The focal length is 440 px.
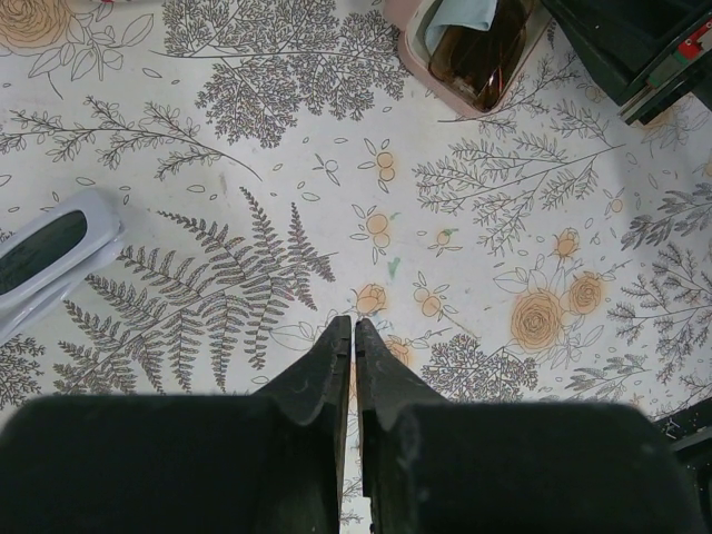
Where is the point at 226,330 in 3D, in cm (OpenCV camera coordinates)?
(-7.1, 3.2, 23.5)

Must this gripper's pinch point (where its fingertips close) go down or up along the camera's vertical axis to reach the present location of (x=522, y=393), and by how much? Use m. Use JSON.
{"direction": "down", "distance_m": 0.063}

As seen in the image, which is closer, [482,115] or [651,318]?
[482,115]

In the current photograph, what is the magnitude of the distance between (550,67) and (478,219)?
0.352 feet

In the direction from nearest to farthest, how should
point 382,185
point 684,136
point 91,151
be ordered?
point 91,151
point 382,185
point 684,136

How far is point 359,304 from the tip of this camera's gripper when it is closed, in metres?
0.10

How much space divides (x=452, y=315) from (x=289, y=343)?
0.10 meters

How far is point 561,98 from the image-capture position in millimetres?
276

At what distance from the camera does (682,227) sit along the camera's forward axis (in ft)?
1.03

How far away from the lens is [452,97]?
9.83 inches

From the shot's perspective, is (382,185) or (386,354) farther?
(382,185)

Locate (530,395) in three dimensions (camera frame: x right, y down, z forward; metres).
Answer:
(0.116, 0.084, 0.291)

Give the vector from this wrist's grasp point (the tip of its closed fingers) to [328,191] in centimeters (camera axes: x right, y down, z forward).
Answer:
(-1.4, -6.3, 9.3)

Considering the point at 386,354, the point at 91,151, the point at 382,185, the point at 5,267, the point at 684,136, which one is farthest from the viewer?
the point at 684,136

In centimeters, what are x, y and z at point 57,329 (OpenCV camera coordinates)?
(-14.9, 2.9, 21.3)

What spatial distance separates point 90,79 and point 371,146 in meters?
0.14

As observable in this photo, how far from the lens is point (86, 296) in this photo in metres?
0.21

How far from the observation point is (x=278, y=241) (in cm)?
23.7

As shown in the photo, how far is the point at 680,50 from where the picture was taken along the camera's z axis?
184 millimetres

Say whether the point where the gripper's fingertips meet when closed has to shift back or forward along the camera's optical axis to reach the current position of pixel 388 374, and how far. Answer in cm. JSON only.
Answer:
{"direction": "back", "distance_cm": 5.3}

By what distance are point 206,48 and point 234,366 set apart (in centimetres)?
16.7

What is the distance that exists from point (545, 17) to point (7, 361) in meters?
0.34

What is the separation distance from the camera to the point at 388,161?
9.83 inches

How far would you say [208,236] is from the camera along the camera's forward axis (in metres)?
0.23

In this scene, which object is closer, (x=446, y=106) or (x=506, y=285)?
(x=446, y=106)

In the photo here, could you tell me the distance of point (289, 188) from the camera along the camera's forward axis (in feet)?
0.78

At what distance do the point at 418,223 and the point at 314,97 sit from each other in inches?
3.62
